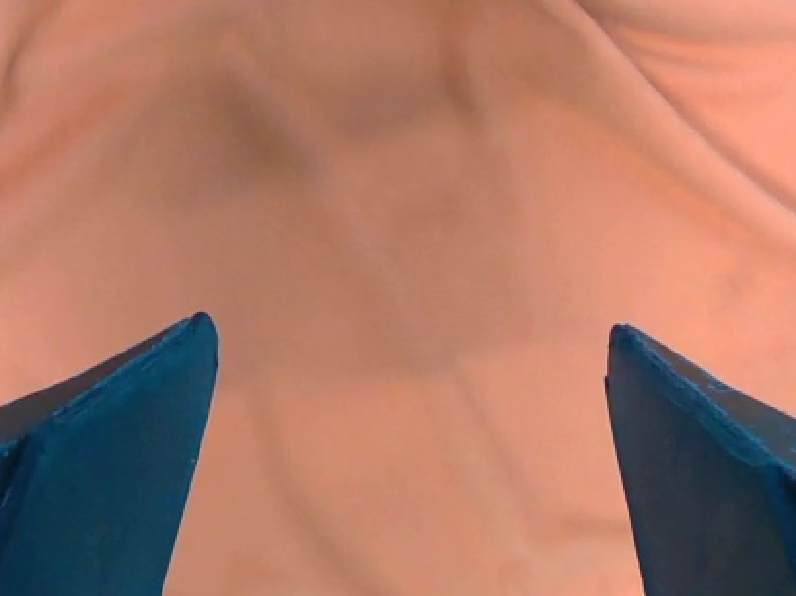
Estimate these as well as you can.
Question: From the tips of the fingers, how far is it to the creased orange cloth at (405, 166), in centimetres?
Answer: 9.9

